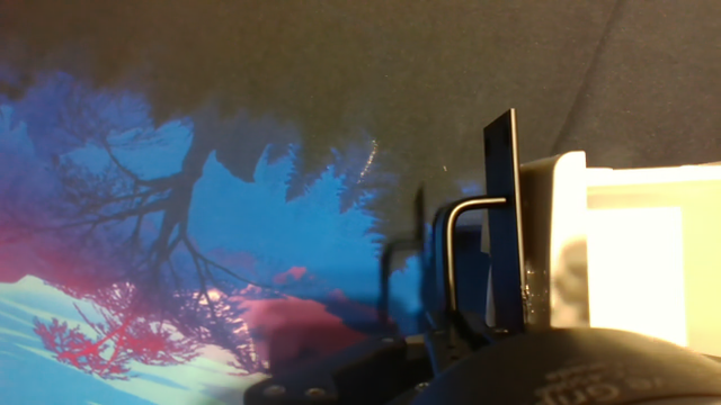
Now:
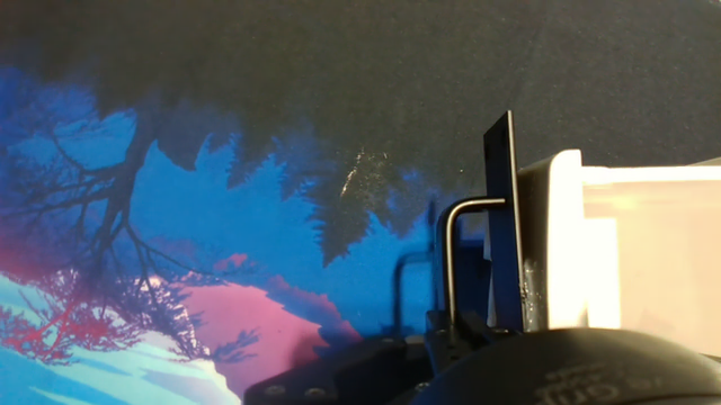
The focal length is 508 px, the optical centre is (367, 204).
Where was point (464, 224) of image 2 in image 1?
hidden
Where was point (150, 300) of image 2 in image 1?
[209, 314]
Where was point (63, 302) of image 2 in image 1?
[120, 316]
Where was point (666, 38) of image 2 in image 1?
out of view
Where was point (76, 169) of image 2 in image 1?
[130, 179]
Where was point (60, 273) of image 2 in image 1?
[115, 287]
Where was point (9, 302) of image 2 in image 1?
[64, 315]
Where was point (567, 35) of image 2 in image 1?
[631, 46]
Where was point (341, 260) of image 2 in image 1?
[399, 273]
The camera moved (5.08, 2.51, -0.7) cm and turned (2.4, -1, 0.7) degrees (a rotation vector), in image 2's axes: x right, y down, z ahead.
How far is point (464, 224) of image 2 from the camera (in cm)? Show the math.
Same point in image 1: hidden, so can't triangulate
Depth by eye ~ 37.9 cm
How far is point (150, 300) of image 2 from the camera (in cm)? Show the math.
Same point in image 1: (209, 314)
Lens distortion: small
Corrected for the turn = (209, 314) rotated by (-2.4, 1, -0.7) degrees = (219, 338)
Parallax in x = 219 - 150 = 69 px
Pixels from centre = 219 - 367 = -148 px
Depth = (focal length * move right - pixels from centre * move ahead) / parallax = (508 * 5.08 - (-148) * (-0.7)) / 69 = (2580.64 - 103.6) / 69 = 2477.04 / 69 = 35.9 cm
